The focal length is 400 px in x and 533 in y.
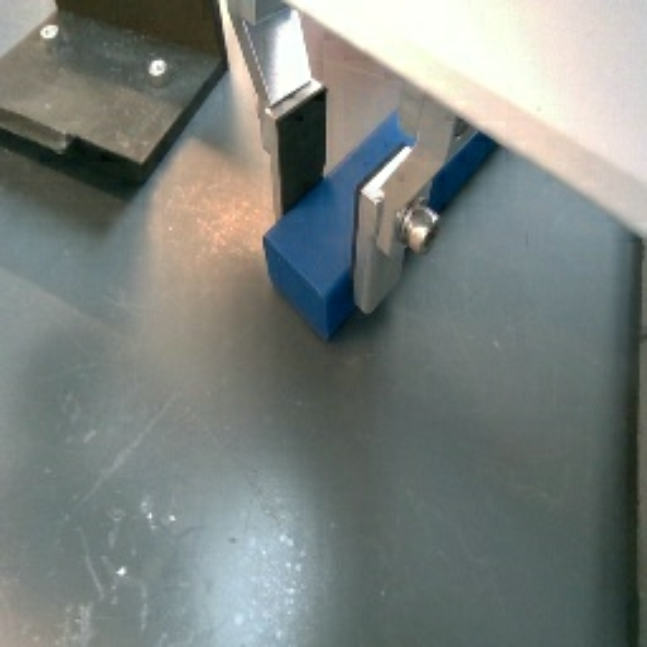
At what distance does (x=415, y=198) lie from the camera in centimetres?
10.3

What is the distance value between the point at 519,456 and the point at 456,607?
4.2 centimetres

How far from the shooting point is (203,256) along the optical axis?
0.16 meters

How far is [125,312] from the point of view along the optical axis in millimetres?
154

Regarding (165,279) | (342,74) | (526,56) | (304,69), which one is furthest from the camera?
(342,74)

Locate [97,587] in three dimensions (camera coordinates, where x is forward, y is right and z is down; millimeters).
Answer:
(113, -63, 57)

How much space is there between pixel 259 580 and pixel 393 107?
0.17 m

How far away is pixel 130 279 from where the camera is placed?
16.0cm

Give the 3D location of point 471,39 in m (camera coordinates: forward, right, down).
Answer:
(0.065, 0.026, -0.035)

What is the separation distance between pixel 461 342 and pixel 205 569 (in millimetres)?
102

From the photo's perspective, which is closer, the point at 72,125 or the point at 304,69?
the point at 304,69

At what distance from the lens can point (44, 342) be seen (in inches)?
5.84

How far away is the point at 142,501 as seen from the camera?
0.12 meters

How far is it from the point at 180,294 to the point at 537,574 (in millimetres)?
140

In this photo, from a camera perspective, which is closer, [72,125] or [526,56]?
[526,56]

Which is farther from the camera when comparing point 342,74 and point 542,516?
point 342,74

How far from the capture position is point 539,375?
0.450 ft

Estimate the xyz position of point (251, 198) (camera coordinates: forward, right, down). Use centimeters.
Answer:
(17.7, -2.9, -4.2)

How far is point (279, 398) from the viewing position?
136 millimetres

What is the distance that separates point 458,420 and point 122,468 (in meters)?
0.11

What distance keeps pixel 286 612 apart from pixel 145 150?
15.9 cm

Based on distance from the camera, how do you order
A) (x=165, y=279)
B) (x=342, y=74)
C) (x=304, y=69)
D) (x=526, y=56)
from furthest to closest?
(x=342, y=74) → (x=165, y=279) → (x=304, y=69) → (x=526, y=56)

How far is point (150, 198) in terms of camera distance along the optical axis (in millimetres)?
180
